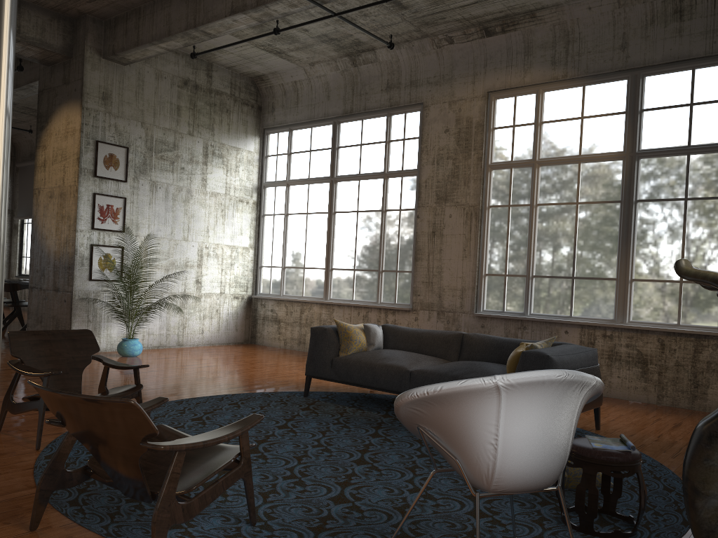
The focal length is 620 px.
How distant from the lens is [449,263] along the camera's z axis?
32.1ft

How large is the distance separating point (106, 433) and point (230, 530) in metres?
0.87

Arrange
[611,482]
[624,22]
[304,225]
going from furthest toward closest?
1. [304,225]
2. [624,22]
3. [611,482]

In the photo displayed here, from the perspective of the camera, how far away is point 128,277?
9.67m

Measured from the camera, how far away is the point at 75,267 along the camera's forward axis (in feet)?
31.7

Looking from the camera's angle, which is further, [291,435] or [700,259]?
[700,259]

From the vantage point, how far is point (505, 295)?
9.25 m

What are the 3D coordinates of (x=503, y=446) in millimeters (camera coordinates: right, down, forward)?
(589, 645, 2540)

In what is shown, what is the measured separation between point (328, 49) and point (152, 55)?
2862 millimetres

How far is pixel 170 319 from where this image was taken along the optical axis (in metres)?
11.1

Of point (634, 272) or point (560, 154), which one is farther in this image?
point (560, 154)

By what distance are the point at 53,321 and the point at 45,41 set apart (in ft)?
14.2

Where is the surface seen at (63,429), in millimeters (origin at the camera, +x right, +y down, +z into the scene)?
(-2437, 1162, 5125)

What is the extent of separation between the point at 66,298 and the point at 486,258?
258 inches

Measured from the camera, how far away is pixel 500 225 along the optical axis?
9322 mm

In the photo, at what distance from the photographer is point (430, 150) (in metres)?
10.0

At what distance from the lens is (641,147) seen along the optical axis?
812 cm

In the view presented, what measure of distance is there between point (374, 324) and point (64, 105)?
6.43 meters

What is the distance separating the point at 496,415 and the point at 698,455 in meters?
0.73

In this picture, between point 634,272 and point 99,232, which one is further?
point 99,232

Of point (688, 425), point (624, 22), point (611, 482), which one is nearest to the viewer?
point (611, 482)

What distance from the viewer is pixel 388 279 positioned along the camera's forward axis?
1059cm

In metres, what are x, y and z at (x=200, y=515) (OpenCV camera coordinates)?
(-0.88, 1.26, 3.44)
